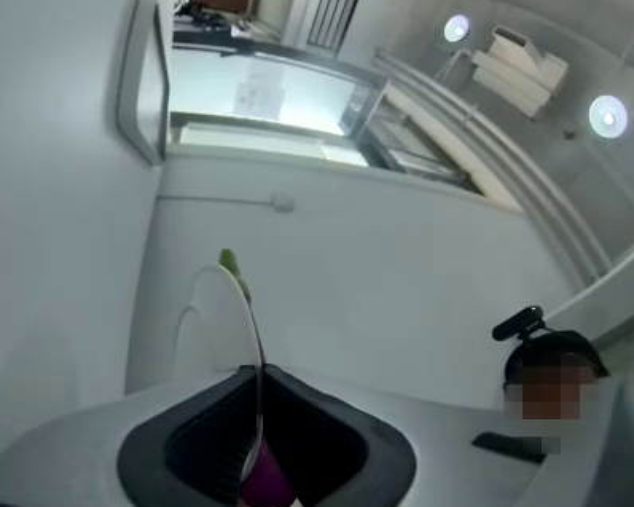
Which has the larger depth value, the spot at [386, 211] or the spot at [348, 80]?

The spot at [348, 80].

What's the range from the camera to the spot at [445, 75]?

13.2 ft.

Need depth of the spot at [434, 59] from the camera.

14.0 ft.

What's the distance to the spot at [413, 314] from the camera position?

3.3 ft.

Which one is more distant from the lens: the spot at [241, 115] or the spot at [349, 195]?

The spot at [241, 115].

Measure the spot at [413, 314] to the spot at [434, 59], straight line.

19.0 ft.

